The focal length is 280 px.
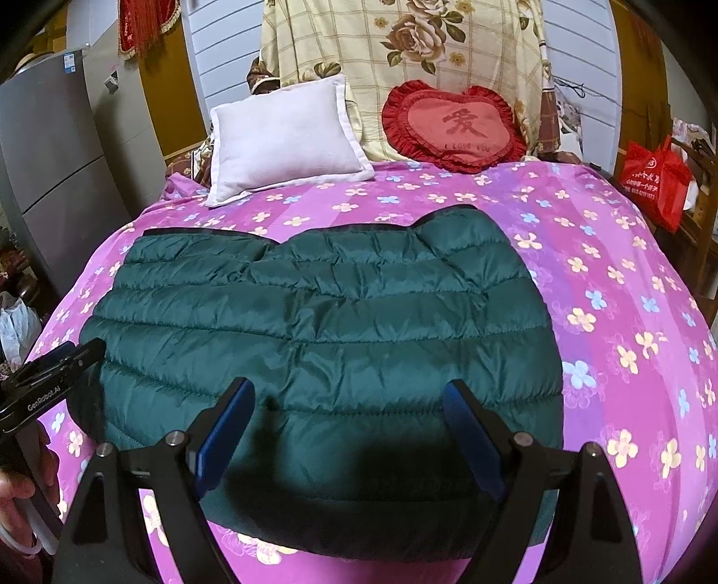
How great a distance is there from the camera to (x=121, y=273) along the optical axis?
0.836 ft

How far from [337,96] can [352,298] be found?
0.73 metres

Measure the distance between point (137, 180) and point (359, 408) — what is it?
181.7cm

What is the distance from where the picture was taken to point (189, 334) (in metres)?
0.16

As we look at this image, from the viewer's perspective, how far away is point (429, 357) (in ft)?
0.47

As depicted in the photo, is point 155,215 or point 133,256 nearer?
point 133,256

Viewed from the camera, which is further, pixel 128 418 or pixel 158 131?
pixel 158 131

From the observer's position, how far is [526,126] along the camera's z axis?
568mm

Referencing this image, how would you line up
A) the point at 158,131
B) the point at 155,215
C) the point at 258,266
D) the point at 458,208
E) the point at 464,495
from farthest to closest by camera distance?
1. the point at 158,131
2. the point at 155,215
3. the point at 458,208
4. the point at 258,266
5. the point at 464,495

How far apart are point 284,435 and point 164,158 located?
152.8cm

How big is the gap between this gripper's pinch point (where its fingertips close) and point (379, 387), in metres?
0.02

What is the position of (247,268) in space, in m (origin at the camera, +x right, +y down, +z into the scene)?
(-0.077, -0.030, 0.203)

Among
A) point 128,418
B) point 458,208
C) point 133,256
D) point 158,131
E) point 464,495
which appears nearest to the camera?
point 464,495

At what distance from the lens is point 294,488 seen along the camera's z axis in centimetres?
10.9

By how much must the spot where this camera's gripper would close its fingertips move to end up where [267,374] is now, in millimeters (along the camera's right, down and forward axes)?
(-44, 0, 12)

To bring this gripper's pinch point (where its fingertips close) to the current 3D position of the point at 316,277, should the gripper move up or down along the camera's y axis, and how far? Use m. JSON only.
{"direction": "up", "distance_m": 0.058}

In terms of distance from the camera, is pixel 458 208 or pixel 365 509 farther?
pixel 458 208

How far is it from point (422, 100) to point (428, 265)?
771 millimetres

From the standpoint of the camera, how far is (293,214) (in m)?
0.48

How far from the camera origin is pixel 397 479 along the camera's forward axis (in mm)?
107

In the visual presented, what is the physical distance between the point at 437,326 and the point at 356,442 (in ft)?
0.27

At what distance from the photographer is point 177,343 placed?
15.2 cm

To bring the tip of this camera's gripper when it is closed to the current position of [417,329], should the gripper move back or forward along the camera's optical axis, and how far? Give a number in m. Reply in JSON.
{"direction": "forward", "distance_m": 0.030}

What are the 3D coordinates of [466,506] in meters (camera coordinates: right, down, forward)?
(0.057, 0.094, 0.096)

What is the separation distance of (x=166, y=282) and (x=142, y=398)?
0.390 ft

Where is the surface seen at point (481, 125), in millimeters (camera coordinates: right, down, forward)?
(403, -543, 619)

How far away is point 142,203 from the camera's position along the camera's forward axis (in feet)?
4.20
